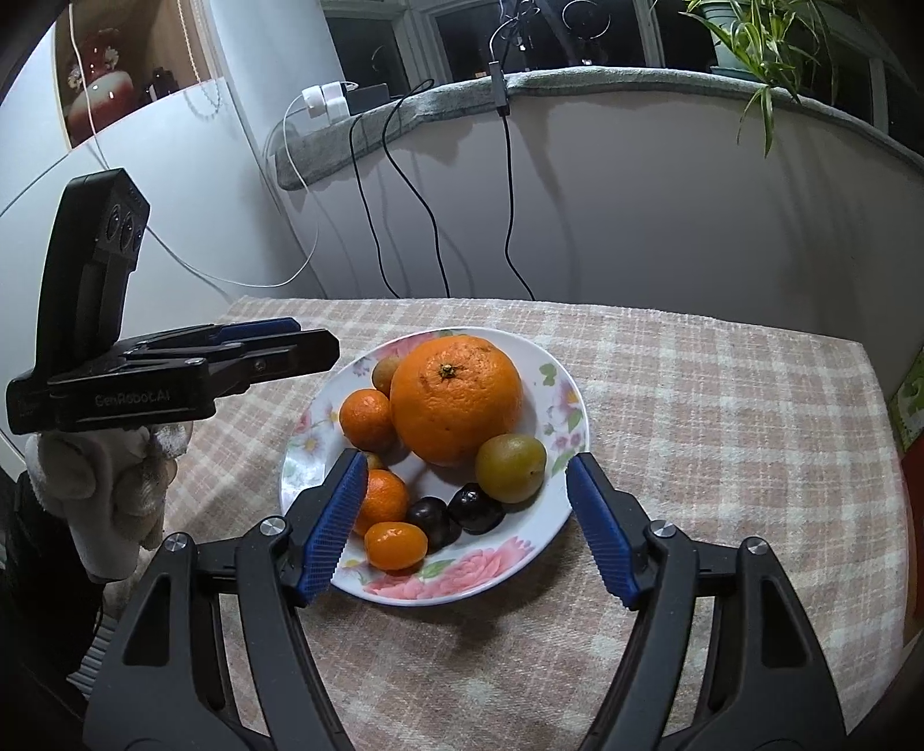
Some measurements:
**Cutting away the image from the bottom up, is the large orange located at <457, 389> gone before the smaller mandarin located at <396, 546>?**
no

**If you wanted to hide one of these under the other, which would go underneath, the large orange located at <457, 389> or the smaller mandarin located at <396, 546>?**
the smaller mandarin

